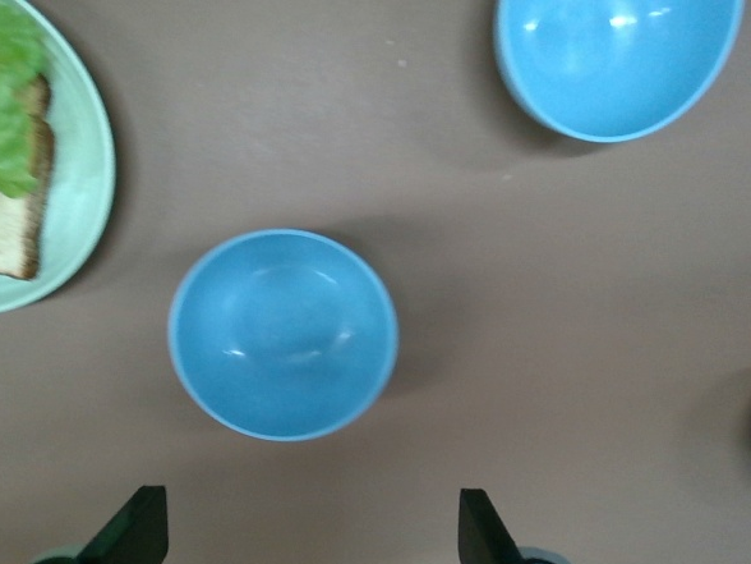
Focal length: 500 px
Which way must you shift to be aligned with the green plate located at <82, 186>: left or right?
left
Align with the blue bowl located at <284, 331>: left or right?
left
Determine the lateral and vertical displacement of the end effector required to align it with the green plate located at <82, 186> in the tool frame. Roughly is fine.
16 cm left, 13 cm up
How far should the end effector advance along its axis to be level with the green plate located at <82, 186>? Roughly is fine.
16 cm
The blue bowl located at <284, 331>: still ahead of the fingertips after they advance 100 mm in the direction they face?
yes
